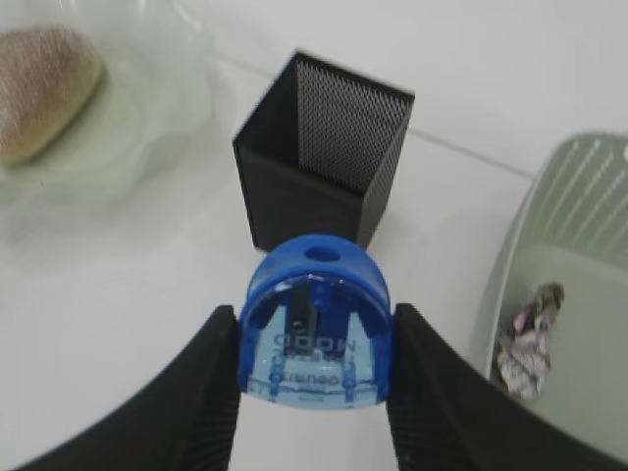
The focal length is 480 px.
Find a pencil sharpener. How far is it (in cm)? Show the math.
Position in the image: (316, 327)
Endpoints: (316, 235), (316, 409)
Size in the image = 409 - 235 = 174 px
Real size ≈ 4.2 cm
Distance = focal length · real size / size in the image = 480 · 4.2 / 174 = 11.6 cm
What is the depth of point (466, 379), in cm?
8.3
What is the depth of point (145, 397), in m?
0.078
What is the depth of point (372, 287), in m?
0.108
